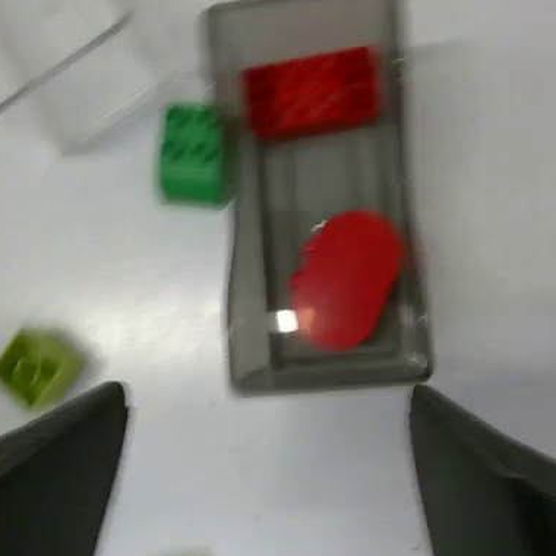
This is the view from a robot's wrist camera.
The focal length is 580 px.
* **the green brick @ [192, 170] width (real):** 31 mm.
* **the green brick @ [192, 170] measured length:** 46 mm.
* **the green brick @ [192, 170] range from camera:** 278 mm.
